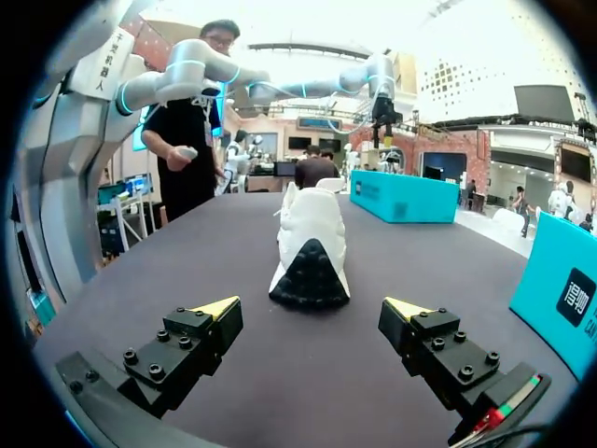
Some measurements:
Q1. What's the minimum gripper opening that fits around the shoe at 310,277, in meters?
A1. 0.068 meters

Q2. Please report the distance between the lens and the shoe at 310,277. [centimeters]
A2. 18.3 centimeters

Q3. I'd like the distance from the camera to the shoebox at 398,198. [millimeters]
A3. 518 millimeters

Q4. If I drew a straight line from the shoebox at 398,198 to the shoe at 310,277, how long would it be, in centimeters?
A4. 43.8 centimeters

